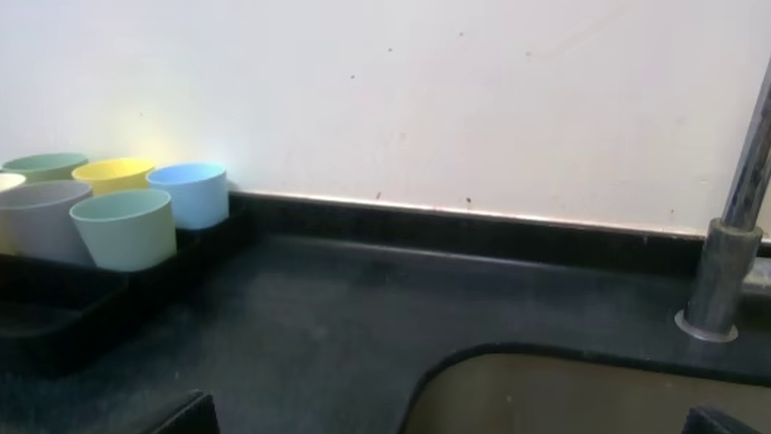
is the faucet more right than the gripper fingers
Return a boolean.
true
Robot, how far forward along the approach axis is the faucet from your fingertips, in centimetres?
approx. 23.8 centimetres
